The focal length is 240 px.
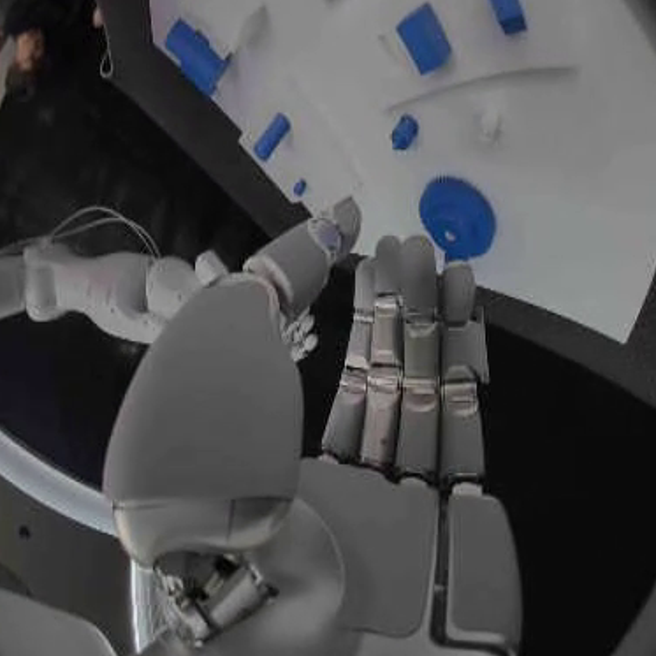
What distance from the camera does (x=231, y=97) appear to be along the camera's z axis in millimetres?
208

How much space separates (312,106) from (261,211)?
0.401m

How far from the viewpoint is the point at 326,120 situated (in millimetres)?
169

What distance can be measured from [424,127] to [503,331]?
21.4 centimetres

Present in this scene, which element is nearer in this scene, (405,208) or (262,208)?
(405,208)

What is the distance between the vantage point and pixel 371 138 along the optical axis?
0.526 ft

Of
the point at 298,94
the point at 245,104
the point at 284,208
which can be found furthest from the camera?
the point at 284,208

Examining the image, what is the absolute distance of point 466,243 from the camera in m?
0.157

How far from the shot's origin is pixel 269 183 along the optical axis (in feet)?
1.209

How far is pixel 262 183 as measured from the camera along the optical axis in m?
0.383

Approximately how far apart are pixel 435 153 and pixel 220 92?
0.244 metres

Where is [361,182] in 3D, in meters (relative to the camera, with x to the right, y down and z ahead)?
(0.033, -0.113, 0.214)

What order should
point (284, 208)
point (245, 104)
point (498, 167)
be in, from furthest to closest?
point (284, 208) → point (245, 104) → point (498, 167)

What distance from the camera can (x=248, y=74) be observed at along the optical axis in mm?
164

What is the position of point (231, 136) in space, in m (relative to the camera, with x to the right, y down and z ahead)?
(-0.143, -0.233, 0.297)

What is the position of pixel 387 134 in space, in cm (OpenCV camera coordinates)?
(4.5, -11.1, 14.9)

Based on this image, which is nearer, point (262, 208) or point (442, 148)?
point (442, 148)

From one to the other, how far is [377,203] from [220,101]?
0.708 feet

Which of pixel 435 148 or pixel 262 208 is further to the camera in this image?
pixel 262 208

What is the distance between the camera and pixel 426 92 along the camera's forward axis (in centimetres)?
9.8

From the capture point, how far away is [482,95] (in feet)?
0.276
